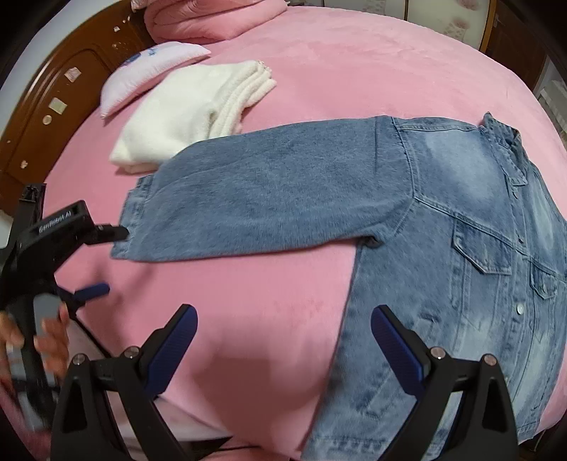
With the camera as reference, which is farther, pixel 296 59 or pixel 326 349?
pixel 296 59

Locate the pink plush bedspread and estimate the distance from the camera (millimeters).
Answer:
(354, 70), 354 millimeters

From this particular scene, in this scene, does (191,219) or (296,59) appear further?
(296,59)

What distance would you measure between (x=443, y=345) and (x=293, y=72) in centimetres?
55.2

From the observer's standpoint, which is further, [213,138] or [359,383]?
[213,138]

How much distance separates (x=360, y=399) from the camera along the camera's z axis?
0.580ft

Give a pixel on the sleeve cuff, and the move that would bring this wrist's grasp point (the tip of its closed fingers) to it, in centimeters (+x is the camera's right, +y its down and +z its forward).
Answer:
(133, 219), offset (-25.8, -7.9, 17.6)

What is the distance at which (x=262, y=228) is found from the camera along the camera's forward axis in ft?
0.816

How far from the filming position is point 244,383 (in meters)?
0.210

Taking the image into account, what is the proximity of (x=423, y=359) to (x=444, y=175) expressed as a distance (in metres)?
0.282

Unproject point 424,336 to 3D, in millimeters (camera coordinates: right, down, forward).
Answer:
(151, 100, 184)

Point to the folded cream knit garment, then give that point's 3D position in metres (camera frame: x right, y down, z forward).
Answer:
(184,117), at (-0.165, -0.212, 0.291)

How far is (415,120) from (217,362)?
46.7 centimetres

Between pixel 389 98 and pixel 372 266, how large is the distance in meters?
0.332

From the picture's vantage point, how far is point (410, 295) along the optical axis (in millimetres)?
202

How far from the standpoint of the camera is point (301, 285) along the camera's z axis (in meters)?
0.238

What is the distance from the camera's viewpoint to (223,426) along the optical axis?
19.4 centimetres

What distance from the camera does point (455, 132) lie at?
256mm

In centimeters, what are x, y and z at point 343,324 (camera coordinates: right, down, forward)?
(6.2, 8.3, 21.0)

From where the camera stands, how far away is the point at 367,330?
20.1cm
